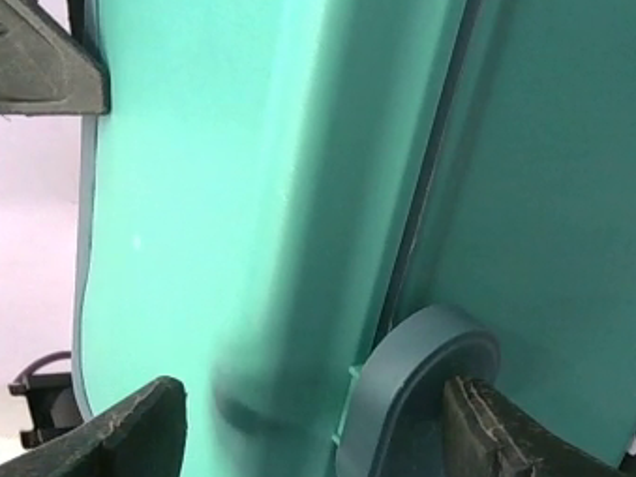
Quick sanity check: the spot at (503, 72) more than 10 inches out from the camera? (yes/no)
No.
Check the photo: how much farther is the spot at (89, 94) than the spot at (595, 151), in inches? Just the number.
2.3
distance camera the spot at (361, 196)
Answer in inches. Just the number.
5.3
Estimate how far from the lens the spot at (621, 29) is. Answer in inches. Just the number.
5.8
